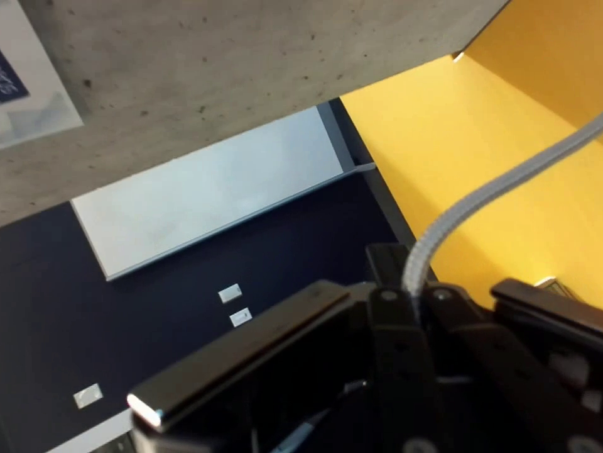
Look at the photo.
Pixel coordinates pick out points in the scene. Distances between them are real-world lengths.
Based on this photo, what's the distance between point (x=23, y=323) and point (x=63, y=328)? I get 20.6 centimeters.
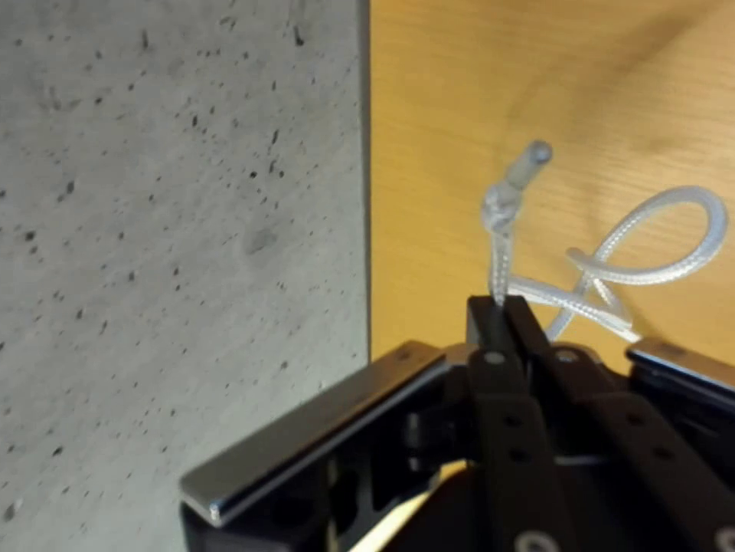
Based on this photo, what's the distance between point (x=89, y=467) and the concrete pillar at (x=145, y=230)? I get 11.1 centimeters.
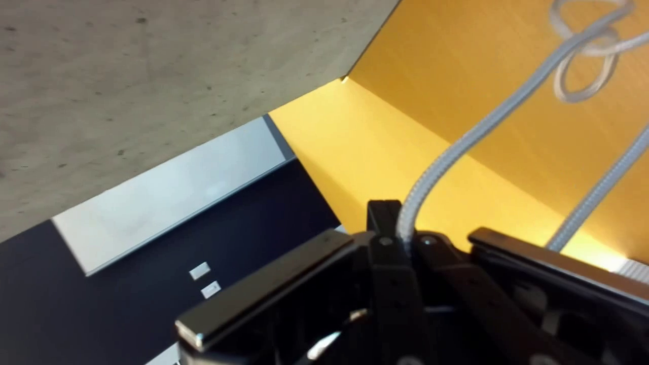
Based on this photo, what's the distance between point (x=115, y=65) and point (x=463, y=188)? I get 62.5 centimeters.
